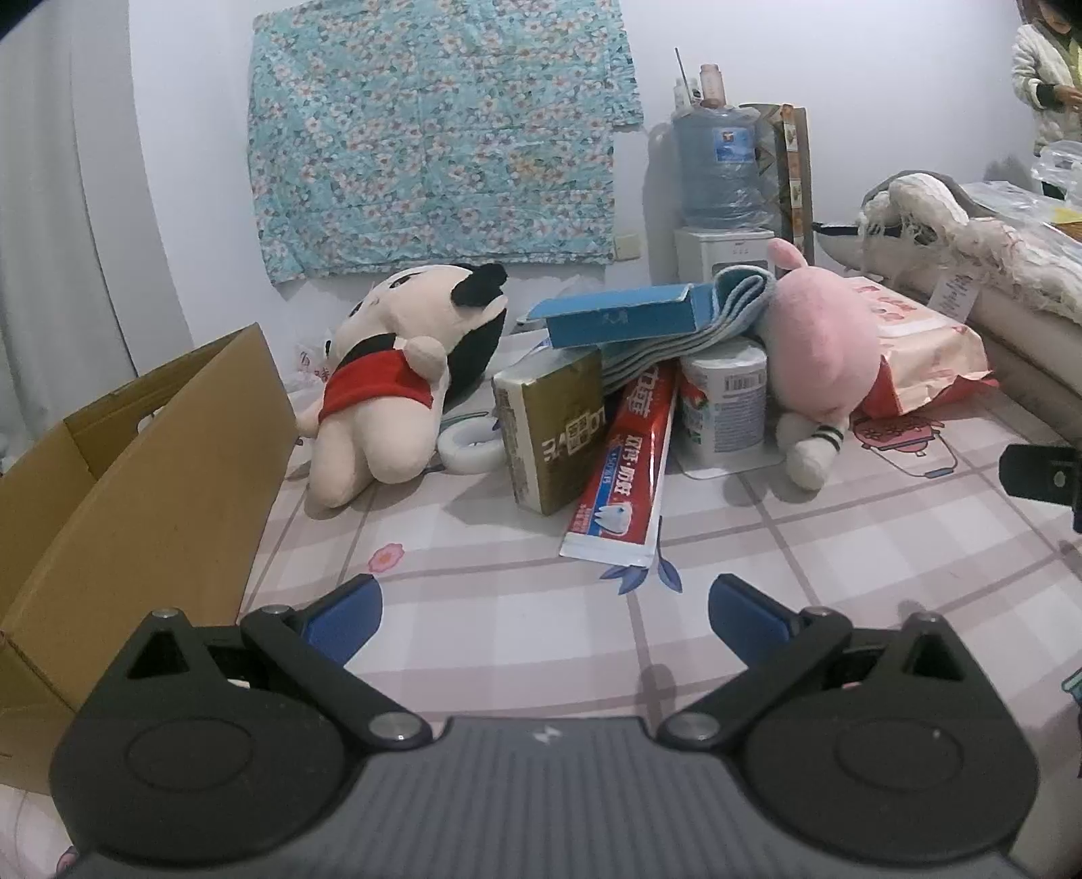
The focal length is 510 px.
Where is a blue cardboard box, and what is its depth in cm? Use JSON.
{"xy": [592, 318], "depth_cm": 22.1}
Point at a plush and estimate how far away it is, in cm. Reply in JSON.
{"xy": [418, 343], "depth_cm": 29.7}
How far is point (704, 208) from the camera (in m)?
1.381
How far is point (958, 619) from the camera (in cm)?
14.4
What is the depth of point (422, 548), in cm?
24.9
